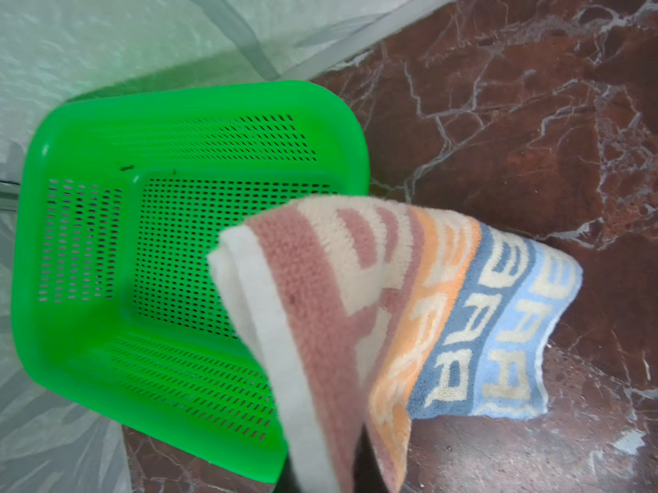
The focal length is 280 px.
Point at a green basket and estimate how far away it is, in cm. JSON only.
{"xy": [149, 170], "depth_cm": 35.7}
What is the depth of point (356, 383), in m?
0.074
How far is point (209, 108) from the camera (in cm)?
22.3
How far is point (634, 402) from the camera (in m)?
0.207
